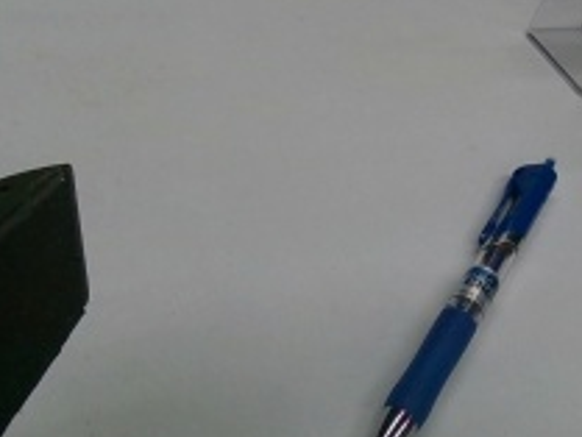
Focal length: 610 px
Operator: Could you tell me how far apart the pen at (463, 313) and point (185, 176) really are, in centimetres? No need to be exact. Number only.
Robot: 10
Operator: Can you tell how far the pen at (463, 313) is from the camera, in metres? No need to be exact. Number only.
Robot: 0.18
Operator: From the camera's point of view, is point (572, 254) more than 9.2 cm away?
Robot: yes
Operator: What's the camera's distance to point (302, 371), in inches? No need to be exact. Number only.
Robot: 7
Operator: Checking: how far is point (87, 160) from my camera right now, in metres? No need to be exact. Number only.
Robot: 0.21
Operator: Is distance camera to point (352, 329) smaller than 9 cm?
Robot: no
